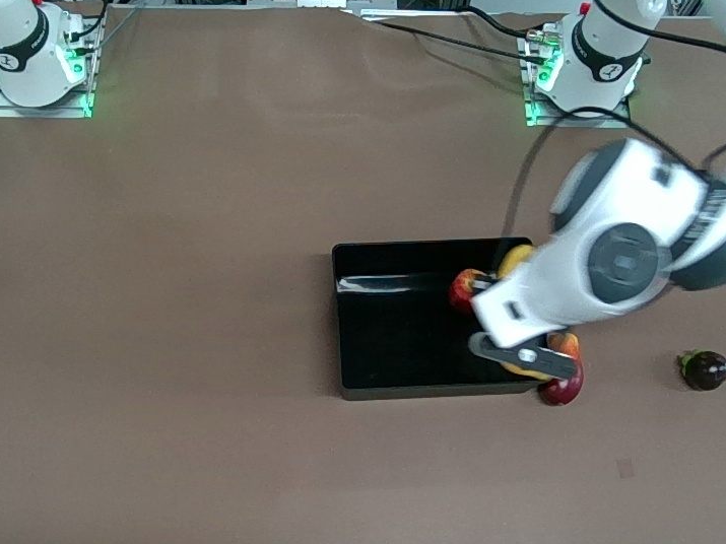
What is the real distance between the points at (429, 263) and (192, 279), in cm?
40.9
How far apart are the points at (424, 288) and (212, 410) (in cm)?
41.5
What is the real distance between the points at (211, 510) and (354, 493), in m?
0.224
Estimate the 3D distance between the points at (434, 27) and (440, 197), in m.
0.384
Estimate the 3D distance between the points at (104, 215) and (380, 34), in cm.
63.6
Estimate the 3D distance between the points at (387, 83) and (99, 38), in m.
0.573
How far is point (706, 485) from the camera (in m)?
1.037
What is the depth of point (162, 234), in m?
1.181
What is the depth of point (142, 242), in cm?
117.7
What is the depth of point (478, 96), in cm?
127.0
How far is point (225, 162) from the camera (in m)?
1.229
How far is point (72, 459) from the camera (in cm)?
105.0
